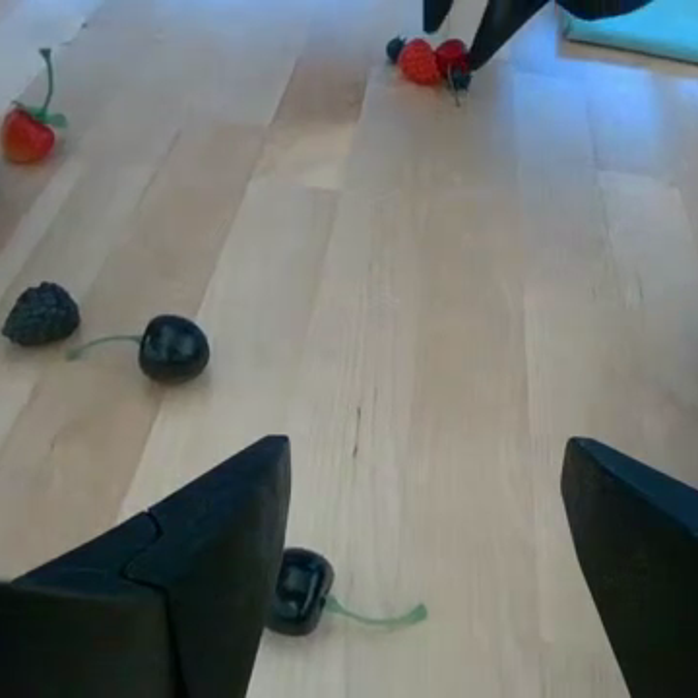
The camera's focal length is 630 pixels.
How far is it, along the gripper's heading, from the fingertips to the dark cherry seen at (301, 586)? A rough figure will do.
2 inches.
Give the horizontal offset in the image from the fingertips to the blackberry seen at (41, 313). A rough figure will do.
Left by 5 inches.
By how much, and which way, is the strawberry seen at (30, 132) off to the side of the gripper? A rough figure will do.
Left by 7 inches.
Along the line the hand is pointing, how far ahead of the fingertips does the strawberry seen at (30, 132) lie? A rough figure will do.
9 inches.
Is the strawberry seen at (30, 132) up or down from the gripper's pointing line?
Shift up.
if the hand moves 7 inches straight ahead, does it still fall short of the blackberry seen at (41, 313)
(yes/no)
No.
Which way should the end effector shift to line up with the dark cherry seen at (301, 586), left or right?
Left.
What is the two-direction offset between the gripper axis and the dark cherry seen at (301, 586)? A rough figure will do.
Left by 1 inch, down by 3 inches.
